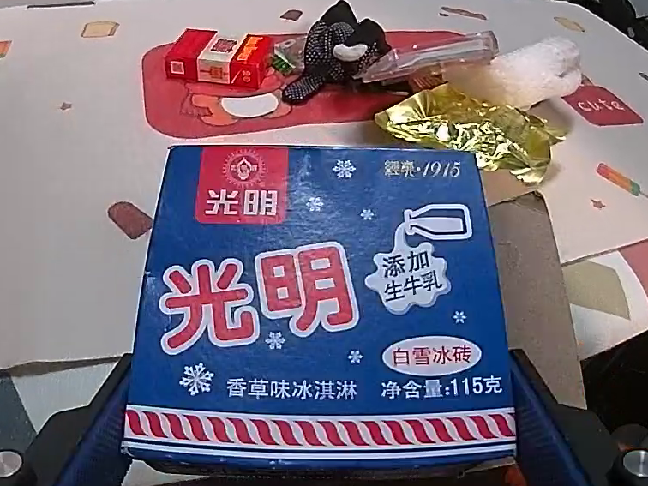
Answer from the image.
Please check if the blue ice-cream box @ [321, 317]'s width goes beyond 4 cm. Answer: Yes
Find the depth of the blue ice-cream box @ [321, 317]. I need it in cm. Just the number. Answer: 11.0
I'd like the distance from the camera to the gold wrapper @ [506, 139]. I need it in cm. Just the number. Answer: 33.5
